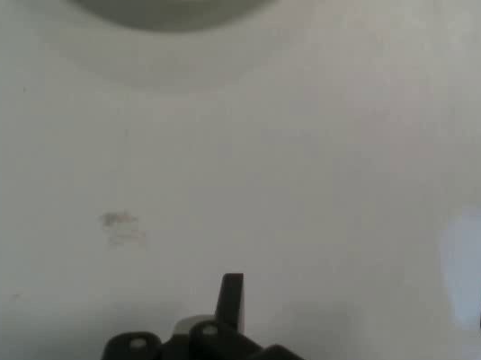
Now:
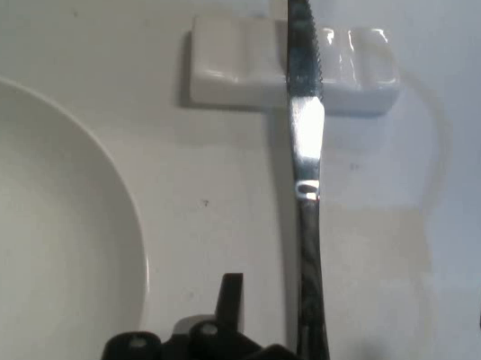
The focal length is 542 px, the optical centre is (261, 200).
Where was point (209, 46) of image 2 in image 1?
out of view
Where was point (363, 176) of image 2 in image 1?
out of view
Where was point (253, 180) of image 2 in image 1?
out of view
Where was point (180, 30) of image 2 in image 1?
out of view
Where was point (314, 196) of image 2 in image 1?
out of view
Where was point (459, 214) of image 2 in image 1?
out of view
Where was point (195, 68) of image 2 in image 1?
out of view
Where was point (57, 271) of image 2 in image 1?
out of view
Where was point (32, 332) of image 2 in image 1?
out of view
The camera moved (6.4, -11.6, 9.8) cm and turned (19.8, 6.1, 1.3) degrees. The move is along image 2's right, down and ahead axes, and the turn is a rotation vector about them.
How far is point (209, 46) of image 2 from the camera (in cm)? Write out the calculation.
Match in image 1: out of view, so can't triangulate
Depth by eye ≈ 26.1 cm
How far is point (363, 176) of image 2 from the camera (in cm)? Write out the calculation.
Match in image 1: out of view, so can't triangulate
Depth by eye ≈ 27.5 cm
